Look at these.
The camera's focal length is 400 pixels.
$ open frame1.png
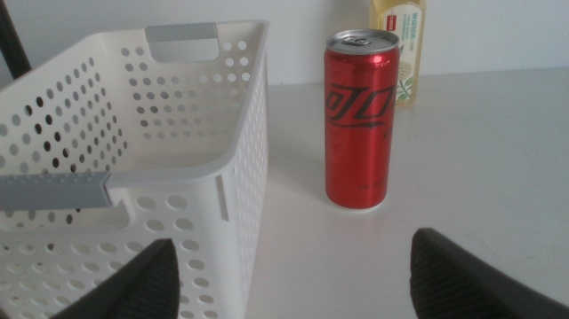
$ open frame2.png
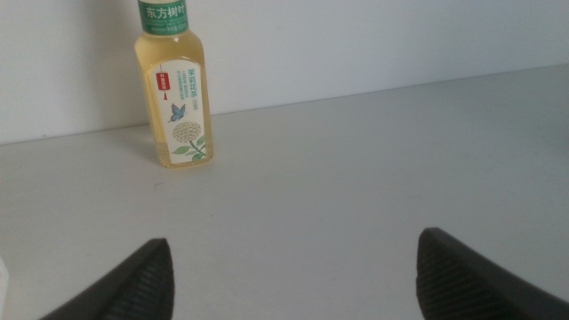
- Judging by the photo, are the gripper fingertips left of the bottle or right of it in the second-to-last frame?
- left
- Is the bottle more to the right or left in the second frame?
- left
